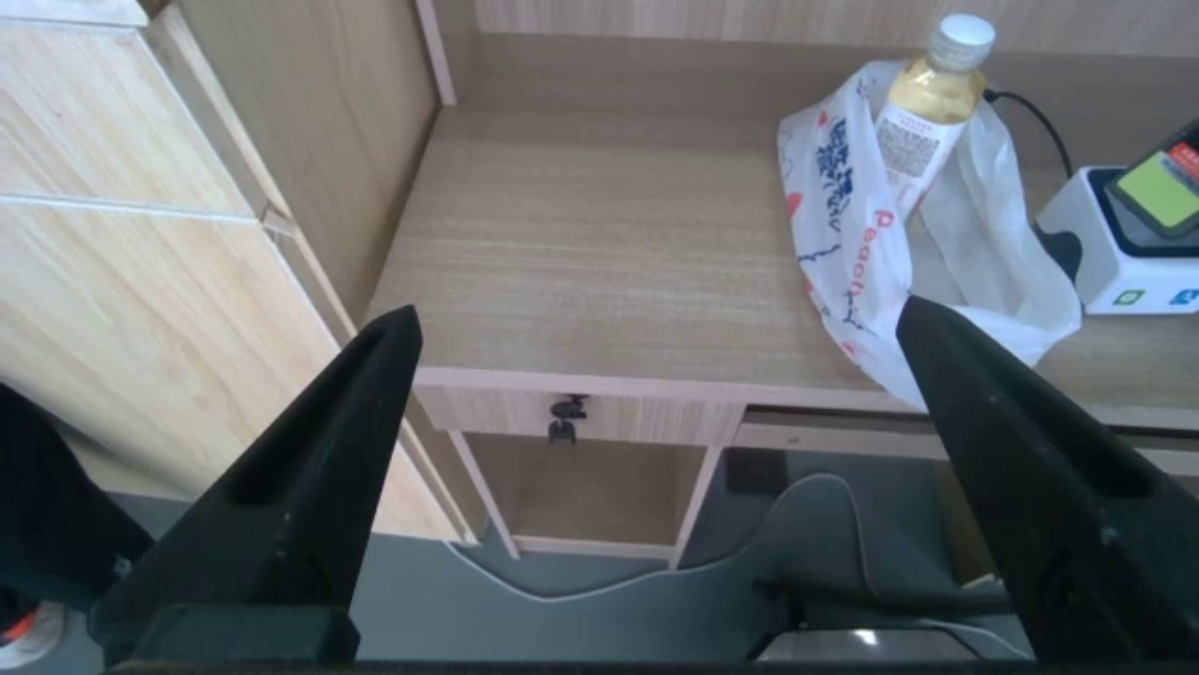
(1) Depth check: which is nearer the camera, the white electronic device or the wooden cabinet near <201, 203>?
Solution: The wooden cabinet.
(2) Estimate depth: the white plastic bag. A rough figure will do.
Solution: Around 52cm.
